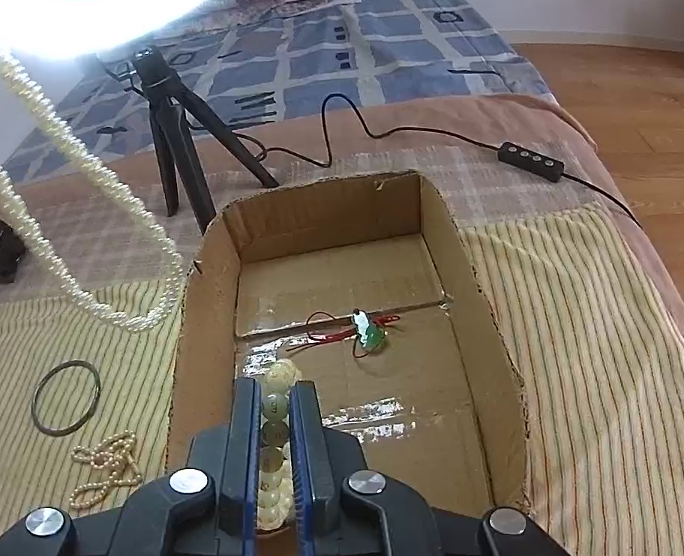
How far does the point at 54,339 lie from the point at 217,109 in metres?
0.453

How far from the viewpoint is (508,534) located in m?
0.066

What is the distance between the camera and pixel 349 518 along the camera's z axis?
0.075 m

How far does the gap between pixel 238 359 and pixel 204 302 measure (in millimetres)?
48

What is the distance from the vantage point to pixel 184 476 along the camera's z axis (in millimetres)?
75

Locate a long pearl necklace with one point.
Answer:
[82,198]

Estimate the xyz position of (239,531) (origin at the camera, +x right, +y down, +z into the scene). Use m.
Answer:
(-0.016, 0.043, 0.068)

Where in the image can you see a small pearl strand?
(109, 470)

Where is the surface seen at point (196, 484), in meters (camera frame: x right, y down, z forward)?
(-0.025, 0.037, 0.073)

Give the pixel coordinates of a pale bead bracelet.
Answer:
(274, 406)

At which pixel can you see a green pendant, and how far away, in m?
(367,335), 0.311 m

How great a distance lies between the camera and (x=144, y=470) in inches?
10.50

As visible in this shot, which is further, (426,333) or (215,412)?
(426,333)

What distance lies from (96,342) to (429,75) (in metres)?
0.567

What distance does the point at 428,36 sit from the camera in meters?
0.772

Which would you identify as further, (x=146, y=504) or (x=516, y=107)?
(x=516, y=107)

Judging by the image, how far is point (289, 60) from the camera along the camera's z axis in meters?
0.770

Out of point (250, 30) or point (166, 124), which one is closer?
point (166, 124)

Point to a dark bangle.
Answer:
(67,398)

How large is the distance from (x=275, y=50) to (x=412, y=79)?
338mm

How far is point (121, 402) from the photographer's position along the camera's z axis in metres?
0.307

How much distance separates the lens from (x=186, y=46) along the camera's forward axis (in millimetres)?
961

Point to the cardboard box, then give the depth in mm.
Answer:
[452, 274], 304 mm
